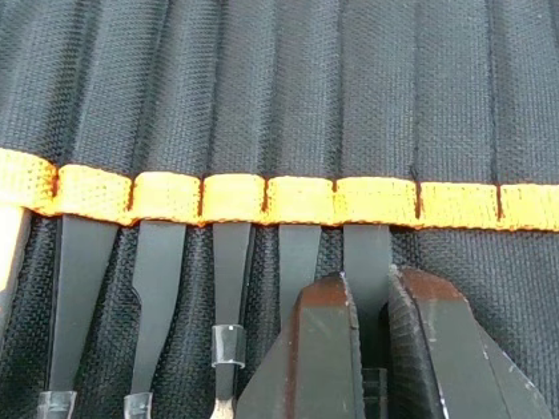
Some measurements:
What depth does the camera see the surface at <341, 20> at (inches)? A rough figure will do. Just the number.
5

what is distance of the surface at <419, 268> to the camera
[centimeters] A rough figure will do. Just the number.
10

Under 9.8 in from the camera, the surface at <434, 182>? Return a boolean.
true

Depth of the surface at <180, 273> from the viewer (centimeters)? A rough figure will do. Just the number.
10

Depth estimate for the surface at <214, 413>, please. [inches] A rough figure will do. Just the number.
4

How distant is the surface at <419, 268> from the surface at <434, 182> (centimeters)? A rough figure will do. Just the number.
2

